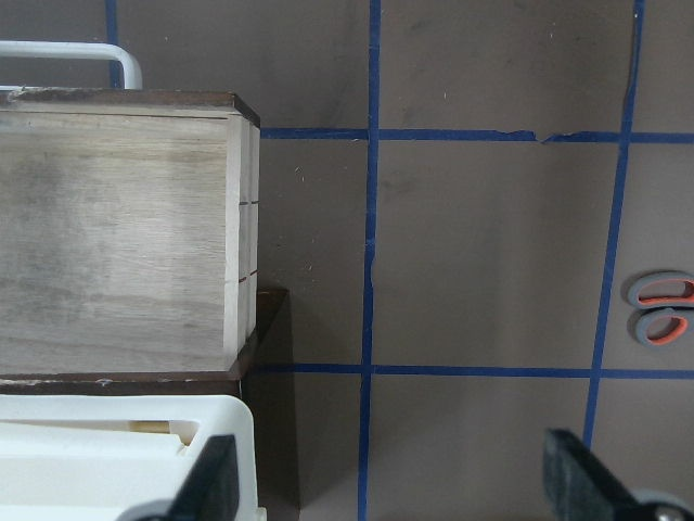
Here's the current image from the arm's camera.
Figure out the distance from the fingertips to the handle near (652, 281). (Unit: millimeters) Format: JSON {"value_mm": 446}
